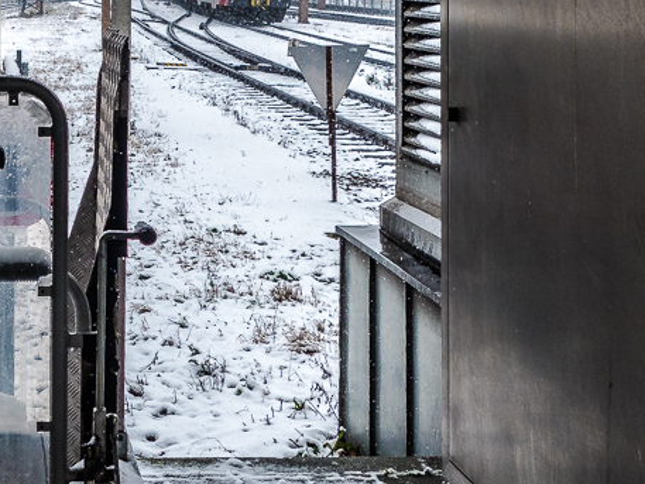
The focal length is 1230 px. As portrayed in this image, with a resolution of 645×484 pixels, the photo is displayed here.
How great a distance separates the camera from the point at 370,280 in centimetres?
656

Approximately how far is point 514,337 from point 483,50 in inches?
34.8

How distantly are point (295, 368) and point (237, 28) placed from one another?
39626mm

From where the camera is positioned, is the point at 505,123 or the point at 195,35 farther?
the point at 195,35

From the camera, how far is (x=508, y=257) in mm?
3739

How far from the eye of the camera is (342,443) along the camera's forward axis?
7009 millimetres

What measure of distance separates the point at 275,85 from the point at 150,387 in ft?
60.3

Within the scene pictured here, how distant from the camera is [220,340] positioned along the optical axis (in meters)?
8.91

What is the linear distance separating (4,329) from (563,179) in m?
1.52

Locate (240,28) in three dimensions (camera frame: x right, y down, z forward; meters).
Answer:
(-3.13, -8.18, 46.67)

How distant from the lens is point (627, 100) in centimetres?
302

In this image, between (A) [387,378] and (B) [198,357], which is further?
(B) [198,357]

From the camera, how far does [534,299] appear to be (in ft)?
11.8

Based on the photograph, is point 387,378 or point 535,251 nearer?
point 535,251

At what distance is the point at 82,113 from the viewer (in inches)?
856

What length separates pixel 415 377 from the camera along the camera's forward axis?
6.10 metres

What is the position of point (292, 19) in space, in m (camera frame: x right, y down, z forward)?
(-1.25, -9.49, 51.86)

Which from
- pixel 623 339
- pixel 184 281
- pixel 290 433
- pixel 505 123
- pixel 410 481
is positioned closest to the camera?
pixel 623 339

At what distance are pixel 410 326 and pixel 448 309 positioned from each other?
1805 millimetres

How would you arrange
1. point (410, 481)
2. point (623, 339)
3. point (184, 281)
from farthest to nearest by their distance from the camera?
1. point (184, 281)
2. point (410, 481)
3. point (623, 339)

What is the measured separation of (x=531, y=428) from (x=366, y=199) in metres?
10.3

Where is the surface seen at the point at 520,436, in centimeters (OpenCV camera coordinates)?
(56, 55, 369)

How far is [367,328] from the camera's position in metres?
6.70
